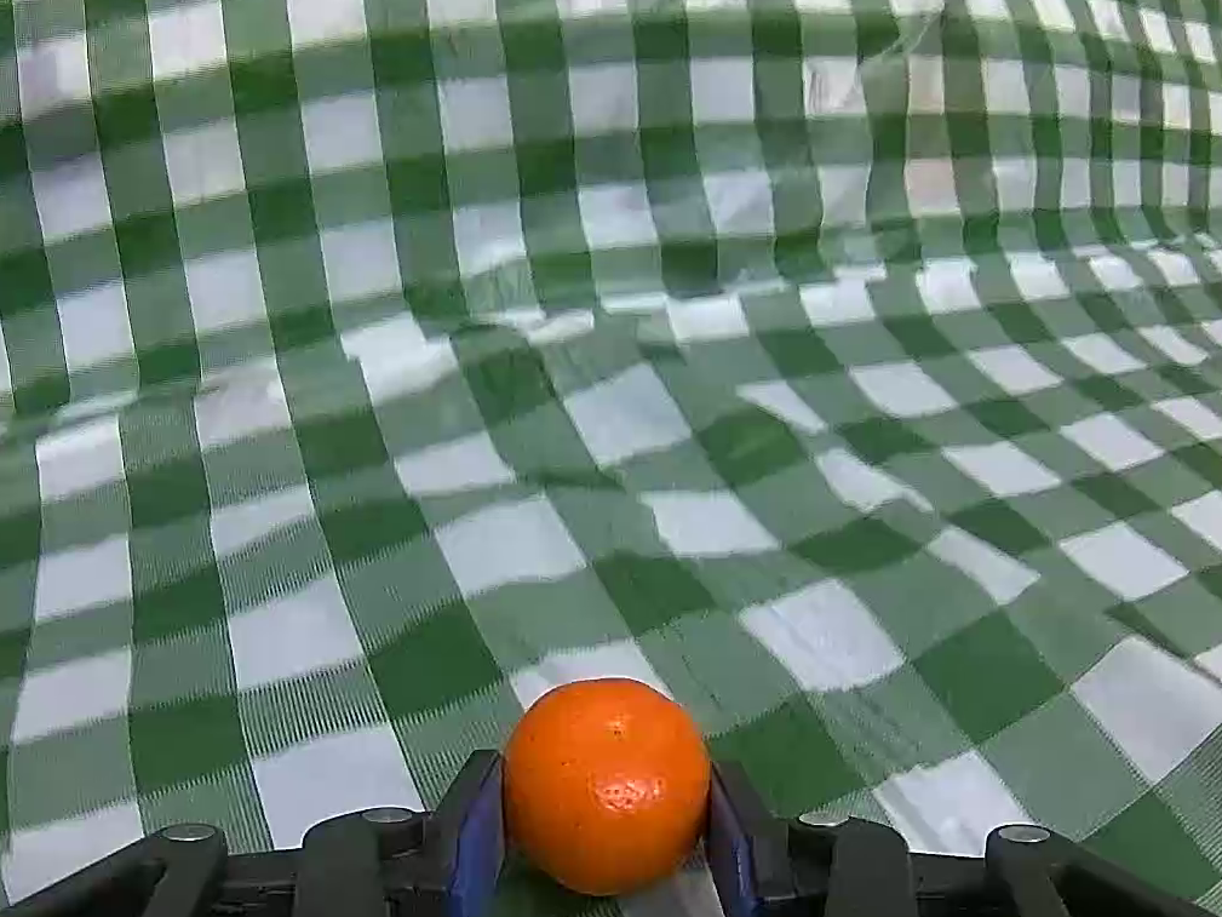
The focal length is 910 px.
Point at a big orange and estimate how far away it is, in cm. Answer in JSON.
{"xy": [604, 783], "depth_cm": 12.6}
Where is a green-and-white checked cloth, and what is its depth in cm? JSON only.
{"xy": [282, 264], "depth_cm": 36.3}
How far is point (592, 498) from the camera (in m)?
0.258
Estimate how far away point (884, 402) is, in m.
0.325
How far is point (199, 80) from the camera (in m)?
0.318
